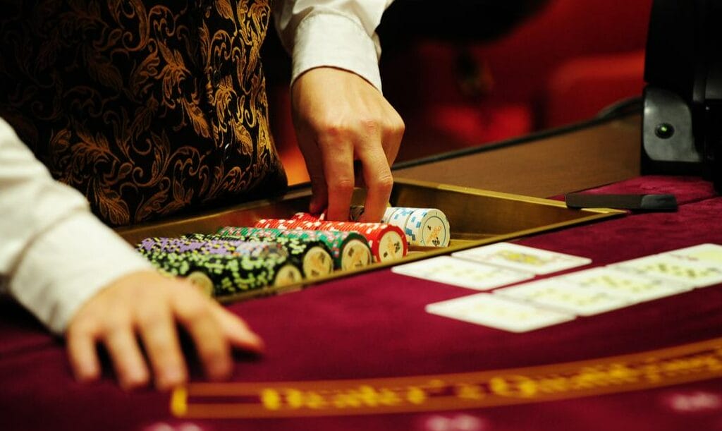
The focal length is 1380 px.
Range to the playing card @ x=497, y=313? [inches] Its depth is about 38.7 inches.
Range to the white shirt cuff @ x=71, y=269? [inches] Its depth is about 37.3 inches.
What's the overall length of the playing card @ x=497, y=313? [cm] I'd say 10.4 centimeters.
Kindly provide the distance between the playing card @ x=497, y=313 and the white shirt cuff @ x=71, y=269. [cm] Close to 30.0 centimeters.
